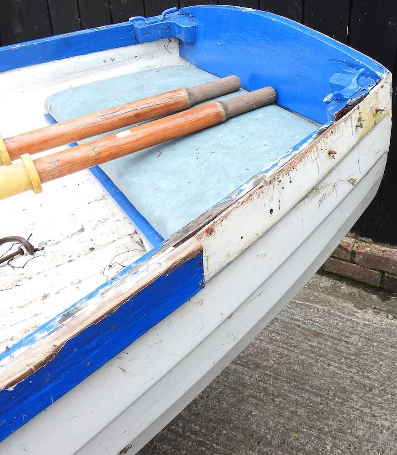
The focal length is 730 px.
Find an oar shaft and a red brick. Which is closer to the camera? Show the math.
Oar shaft: pixel (148, 134), depth ≈ 166.1 cm
Red brick: pixel (352, 271), depth ≈ 247.7 cm
Comparison: 166.1 < 247.7
Closer: oar shaft
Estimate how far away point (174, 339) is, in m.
1.311
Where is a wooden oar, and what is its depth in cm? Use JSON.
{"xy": [118, 118], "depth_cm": 173.6}
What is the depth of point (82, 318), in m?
1.198
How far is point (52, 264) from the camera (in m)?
1.599
